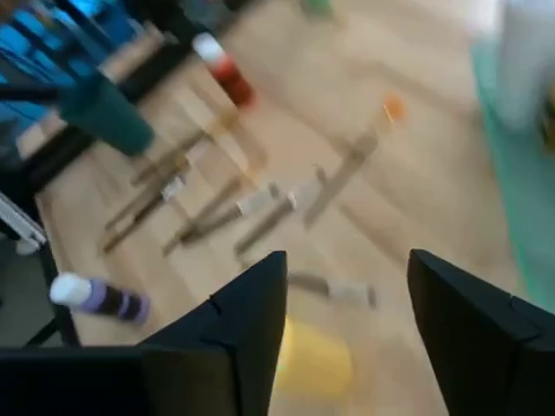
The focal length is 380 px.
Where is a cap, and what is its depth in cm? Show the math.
Pixel: (69, 288)
Edge pixels: (70, 273), (70, 305)
Size in the image = 305 - 273 = 32 px
True size ≈ 3.0 cm
Depth = focal length · true size / size in the image = 380 · 3.0 / 32 = 35.6 cm
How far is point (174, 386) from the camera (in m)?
0.038
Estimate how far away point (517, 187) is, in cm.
34.7
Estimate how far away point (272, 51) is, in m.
0.569
